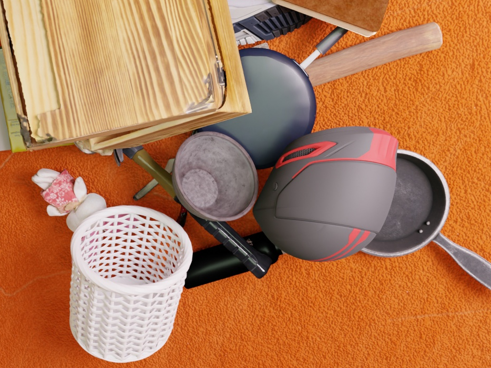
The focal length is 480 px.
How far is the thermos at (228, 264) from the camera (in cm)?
86.3
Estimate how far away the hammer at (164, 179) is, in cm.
80.3
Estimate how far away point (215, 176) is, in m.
0.73
